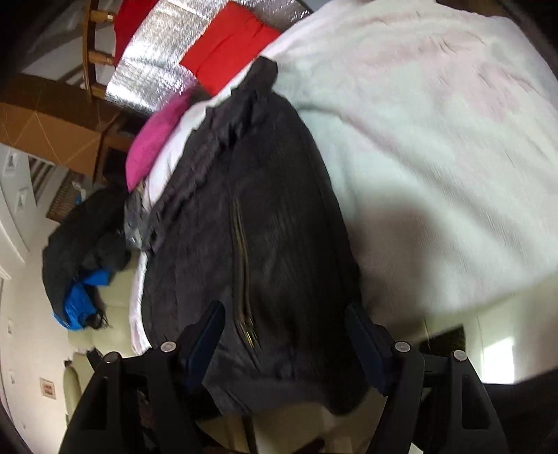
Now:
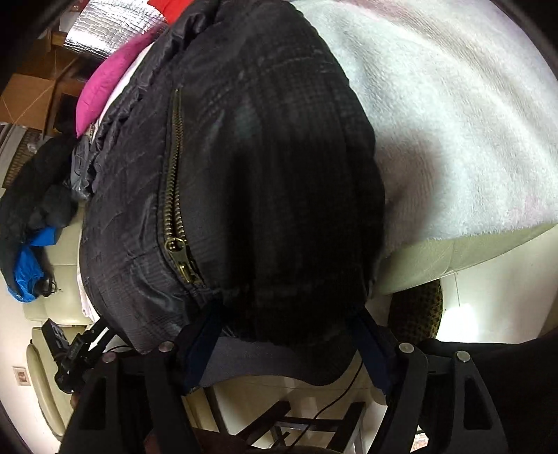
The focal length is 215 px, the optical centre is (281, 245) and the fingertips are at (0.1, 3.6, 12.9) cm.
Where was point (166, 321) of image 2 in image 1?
[231, 366]
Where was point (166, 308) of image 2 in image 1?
[231, 358]
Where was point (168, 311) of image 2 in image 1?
[232, 360]
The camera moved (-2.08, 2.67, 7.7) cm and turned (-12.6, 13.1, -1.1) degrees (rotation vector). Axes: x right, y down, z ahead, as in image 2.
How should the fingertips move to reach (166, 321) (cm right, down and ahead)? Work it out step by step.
In image 1: (231, 366)
Lens distortion: too large to triangulate
Depth ≈ 11.3 cm
Right of the camera ≈ -7.1 cm
Down from the camera ≈ 4.7 cm
From the fingertips = (right, down, depth) − fingertips = (-7.1, 4.7, 11.3) − (0.1, 3.6, 12.9) = (-7.2, 1.1, -1.6) cm
Is that point where the fingertips would close? no
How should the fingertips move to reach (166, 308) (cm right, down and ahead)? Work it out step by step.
In image 1: (231, 358)
Lens distortion: too large to triangulate
Depth ≈ 10.9 cm
Right of the camera ≈ -6.7 cm
Down from the camera ≈ 3.7 cm
From the fingertips = (right, down, depth) − fingertips = (-6.7, 3.7, 10.9) − (0.1, 3.6, 12.9) = (-6.8, 0.1, -2.0) cm
Is that point where the fingertips would close? no
